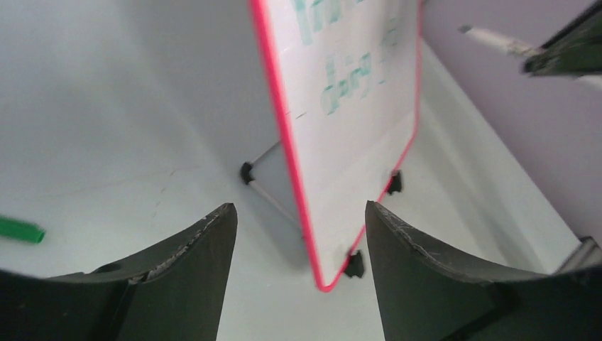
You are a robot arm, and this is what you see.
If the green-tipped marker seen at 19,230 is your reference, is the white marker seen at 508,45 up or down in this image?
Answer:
up
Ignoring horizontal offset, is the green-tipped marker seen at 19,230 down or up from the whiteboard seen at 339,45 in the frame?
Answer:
down
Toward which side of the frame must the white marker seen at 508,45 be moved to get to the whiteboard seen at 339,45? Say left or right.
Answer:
left
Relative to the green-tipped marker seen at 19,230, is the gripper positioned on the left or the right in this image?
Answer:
right
